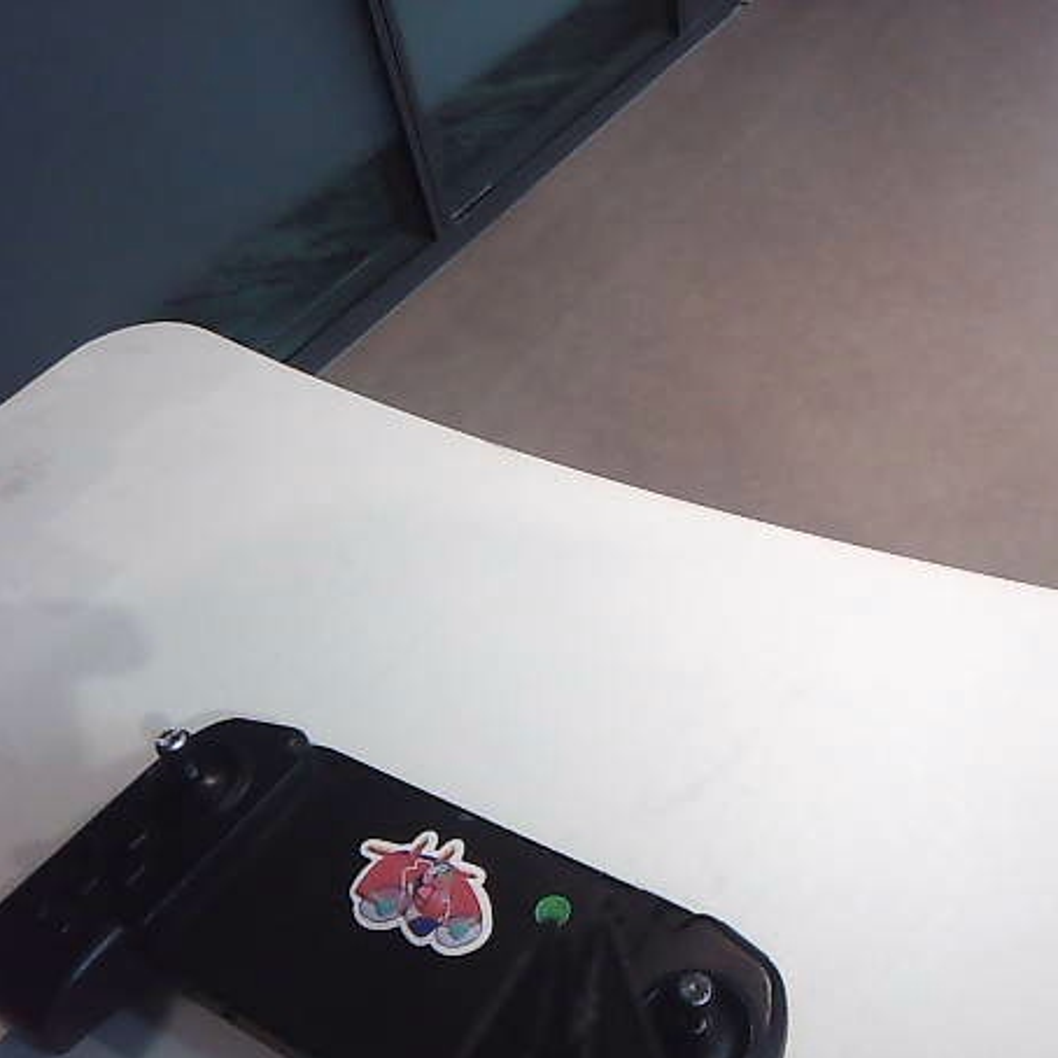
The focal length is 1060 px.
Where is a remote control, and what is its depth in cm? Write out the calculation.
Location: (273, 896)
Opposite edges: (40, 864), (786, 1008)
Apparent size = sqrt((786 - 40)^2 + (1008 - 864)^2) = 760 px
True size: about 22.0 cm
Distance from the camera = focal length * true size / apparent size = 1060 * 22.0 / 760 = 30.7 cm
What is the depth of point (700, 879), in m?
0.329
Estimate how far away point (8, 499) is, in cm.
48.2
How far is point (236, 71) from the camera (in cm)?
143.8
